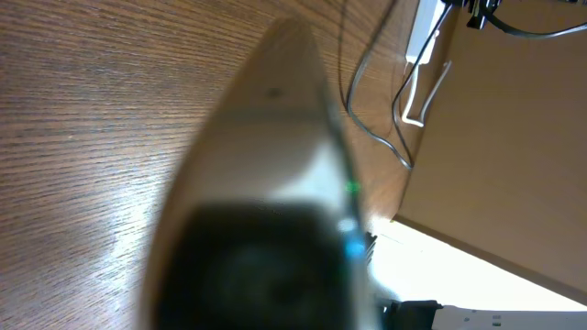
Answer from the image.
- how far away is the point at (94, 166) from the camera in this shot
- About 11.7 cm
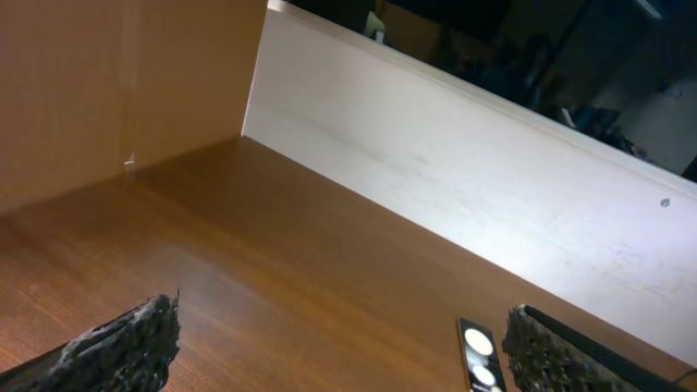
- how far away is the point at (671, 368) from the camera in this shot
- About 85.3 cm
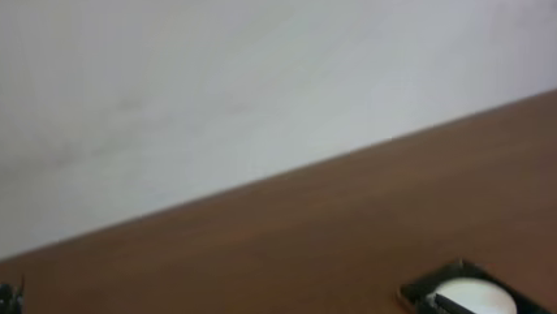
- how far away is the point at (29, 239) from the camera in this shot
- About 59.6 cm
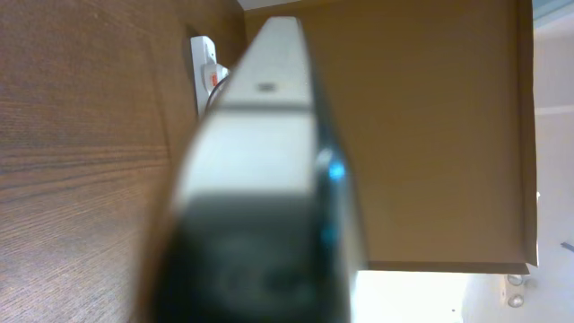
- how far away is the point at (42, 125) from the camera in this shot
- About 23.7 cm
